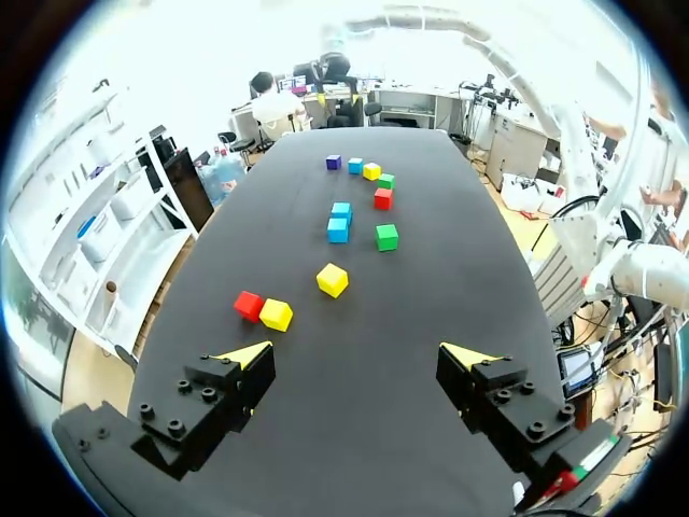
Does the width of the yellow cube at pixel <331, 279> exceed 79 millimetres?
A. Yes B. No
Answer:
B
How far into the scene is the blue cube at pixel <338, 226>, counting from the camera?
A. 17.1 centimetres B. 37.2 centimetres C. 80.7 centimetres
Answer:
B
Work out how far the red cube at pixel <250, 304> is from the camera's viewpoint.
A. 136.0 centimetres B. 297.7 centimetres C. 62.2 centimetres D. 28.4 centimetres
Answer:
D
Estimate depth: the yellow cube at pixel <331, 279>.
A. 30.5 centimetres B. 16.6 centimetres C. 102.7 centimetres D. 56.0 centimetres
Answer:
A
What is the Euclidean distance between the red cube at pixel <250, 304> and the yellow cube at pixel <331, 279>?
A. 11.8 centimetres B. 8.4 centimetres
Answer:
A
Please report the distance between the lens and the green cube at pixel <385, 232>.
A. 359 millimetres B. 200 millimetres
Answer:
A
